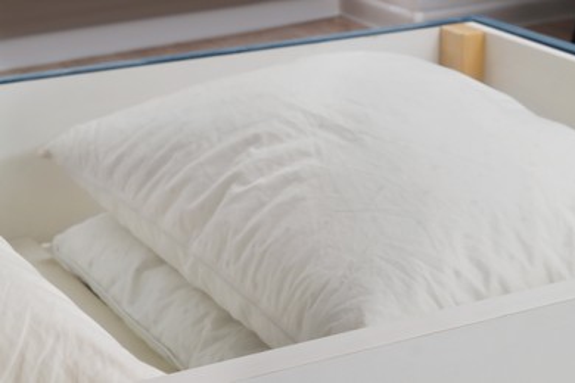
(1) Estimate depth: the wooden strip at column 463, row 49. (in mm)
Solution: 4189
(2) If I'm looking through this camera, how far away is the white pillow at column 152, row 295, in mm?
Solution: 3416
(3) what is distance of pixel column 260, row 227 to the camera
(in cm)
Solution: 314.5
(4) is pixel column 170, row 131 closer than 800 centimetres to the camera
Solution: Yes
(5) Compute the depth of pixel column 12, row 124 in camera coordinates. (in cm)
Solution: 386.1
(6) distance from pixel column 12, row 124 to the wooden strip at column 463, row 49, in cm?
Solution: 102.0
